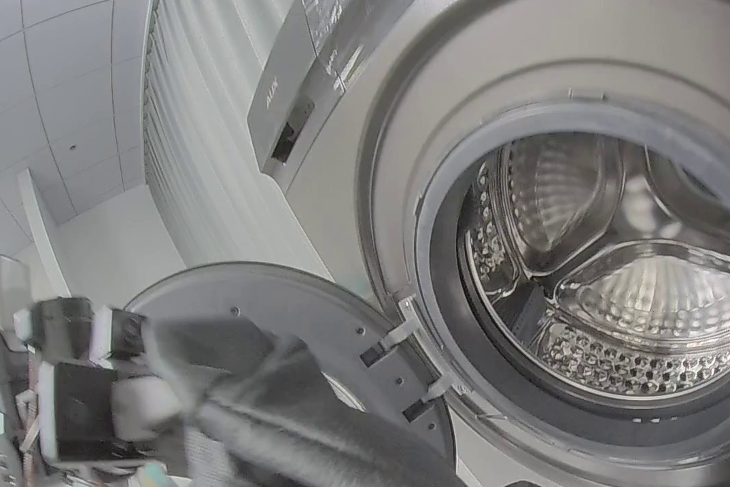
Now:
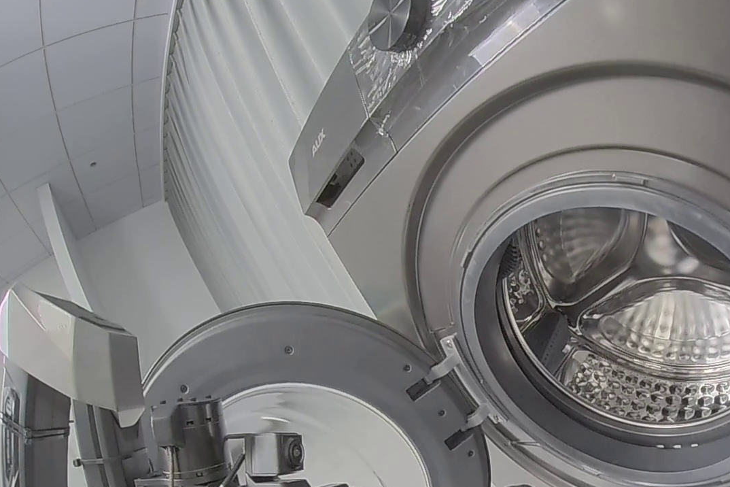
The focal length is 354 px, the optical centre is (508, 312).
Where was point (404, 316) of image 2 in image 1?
[362, 278]
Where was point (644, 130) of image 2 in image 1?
[605, 40]
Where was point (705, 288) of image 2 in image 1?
[688, 253]
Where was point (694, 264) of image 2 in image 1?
[676, 228]
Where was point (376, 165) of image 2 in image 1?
[326, 108]
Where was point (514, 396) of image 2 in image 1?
[479, 365]
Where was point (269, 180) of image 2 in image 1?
[246, 157]
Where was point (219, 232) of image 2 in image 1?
[198, 213]
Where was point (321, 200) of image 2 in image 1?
[275, 155]
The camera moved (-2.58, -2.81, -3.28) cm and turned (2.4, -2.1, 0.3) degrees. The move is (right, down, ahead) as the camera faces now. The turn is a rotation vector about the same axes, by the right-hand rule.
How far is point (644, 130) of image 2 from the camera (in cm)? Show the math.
In image 1: (605, 40)
Lens distortion: too large to triangulate
Depth ≈ 19.3 cm
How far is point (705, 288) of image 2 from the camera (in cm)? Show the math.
In image 1: (688, 253)
Lens distortion: too large to triangulate
Depth ≈ 50.1 cm
